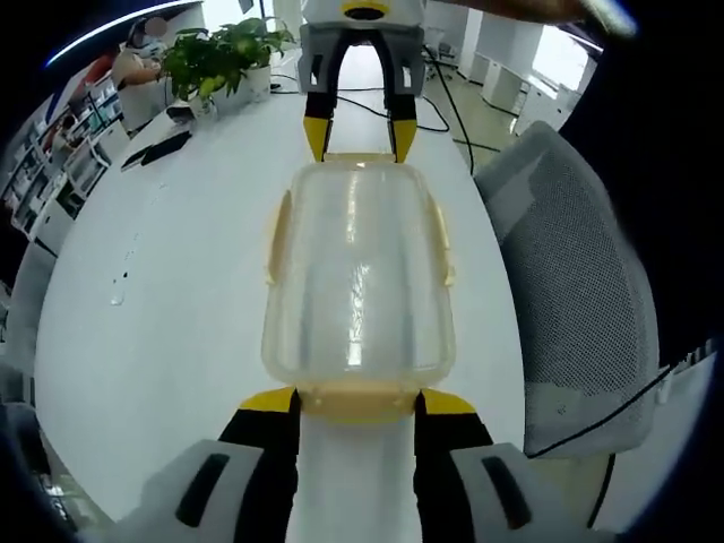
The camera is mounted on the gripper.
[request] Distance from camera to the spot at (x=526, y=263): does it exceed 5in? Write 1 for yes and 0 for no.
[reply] 1
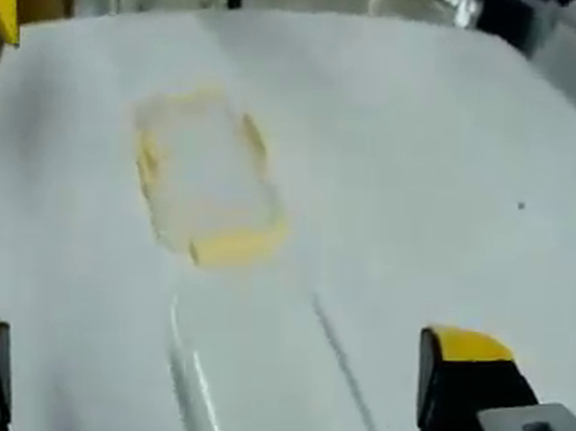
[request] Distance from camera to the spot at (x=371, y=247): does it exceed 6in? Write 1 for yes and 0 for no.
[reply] 1
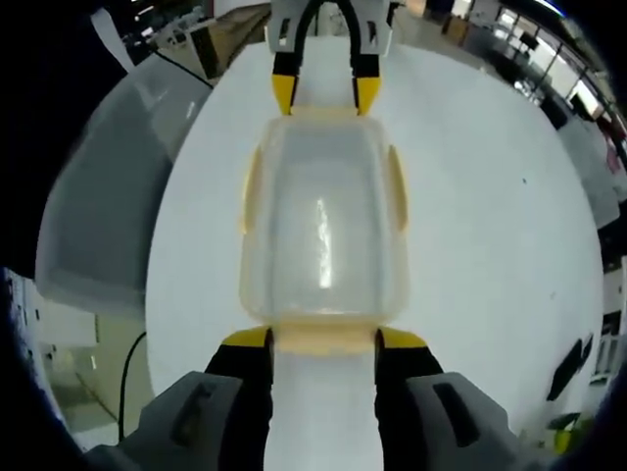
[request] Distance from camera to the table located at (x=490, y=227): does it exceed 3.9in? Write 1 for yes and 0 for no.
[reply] 1
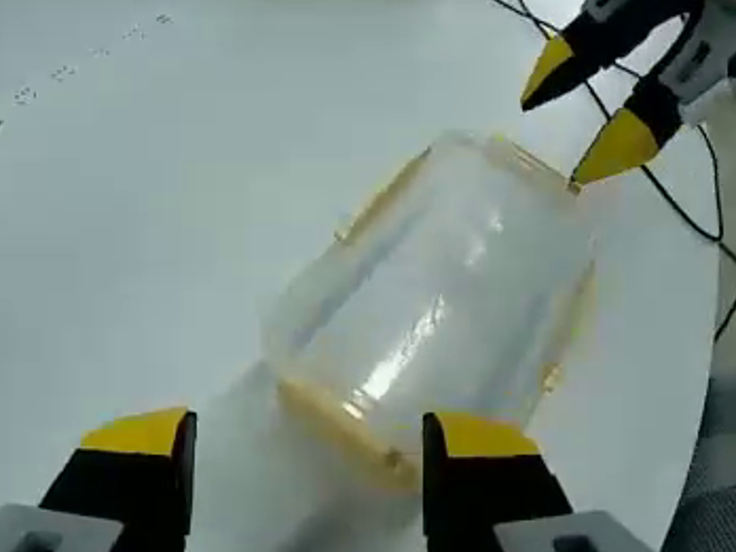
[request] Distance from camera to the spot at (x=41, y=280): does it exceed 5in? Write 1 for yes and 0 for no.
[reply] 1
